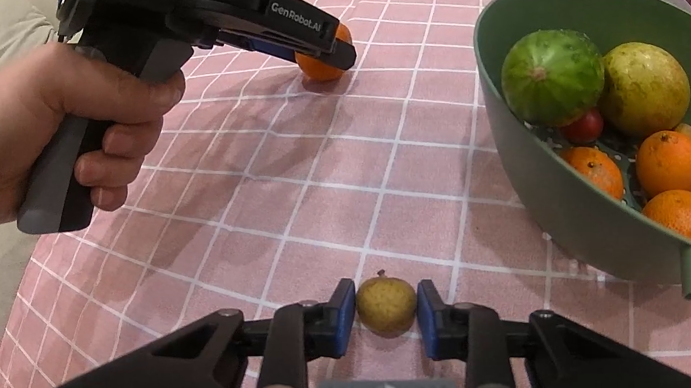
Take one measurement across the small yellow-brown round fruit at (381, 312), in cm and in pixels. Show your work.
Actual size ~ 2.4 cm
Opposite edges: (373, 332), (398, 278)
Size in pixels = sqrt((398 - 373)**2 + (332 - 278)**2) = 60 px
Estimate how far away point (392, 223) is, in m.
0.20
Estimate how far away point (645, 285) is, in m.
0.15
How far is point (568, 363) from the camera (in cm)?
6.3
